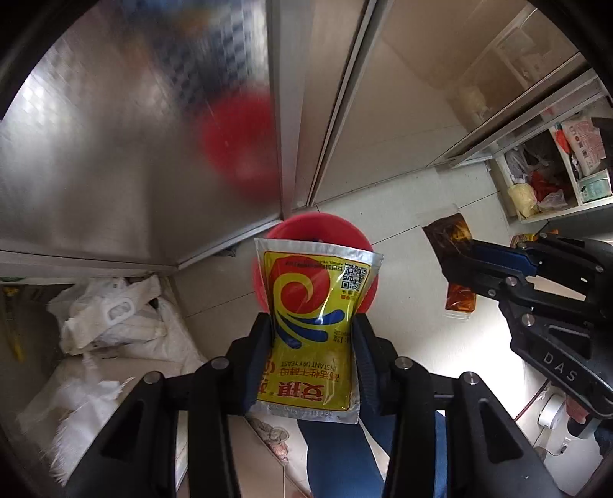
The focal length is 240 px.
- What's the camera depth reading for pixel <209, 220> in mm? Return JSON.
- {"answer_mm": 347}
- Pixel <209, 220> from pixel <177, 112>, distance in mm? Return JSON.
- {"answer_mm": 248}
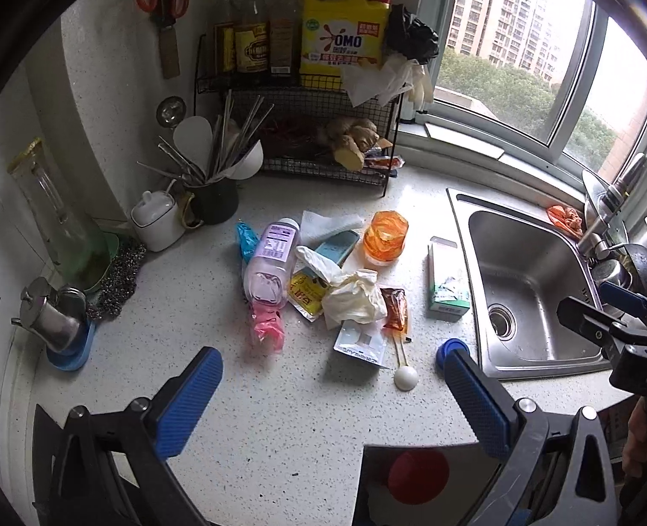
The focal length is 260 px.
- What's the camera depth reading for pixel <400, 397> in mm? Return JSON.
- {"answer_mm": 263}
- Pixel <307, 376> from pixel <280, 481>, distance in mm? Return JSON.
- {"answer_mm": 128}
